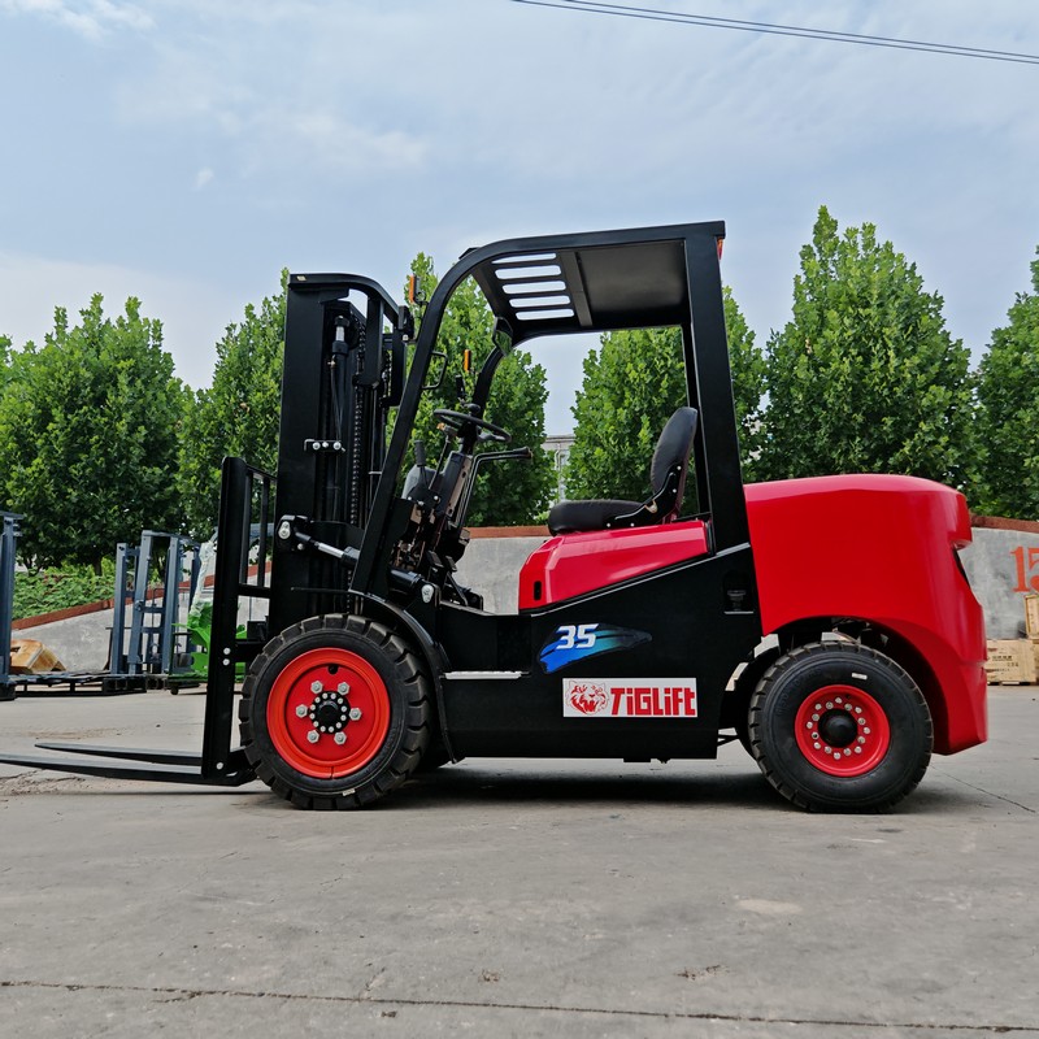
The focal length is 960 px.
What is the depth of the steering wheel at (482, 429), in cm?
406.3
